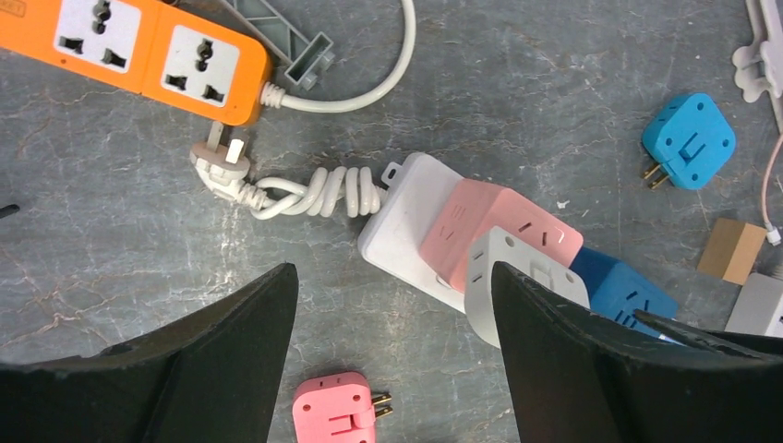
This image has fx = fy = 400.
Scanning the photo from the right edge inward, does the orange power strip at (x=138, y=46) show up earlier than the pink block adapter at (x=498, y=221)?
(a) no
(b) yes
(a)
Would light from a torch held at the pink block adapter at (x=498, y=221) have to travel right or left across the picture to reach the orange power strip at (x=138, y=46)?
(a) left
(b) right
(a)
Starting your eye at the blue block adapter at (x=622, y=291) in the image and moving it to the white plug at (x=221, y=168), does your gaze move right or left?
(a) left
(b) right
(a)
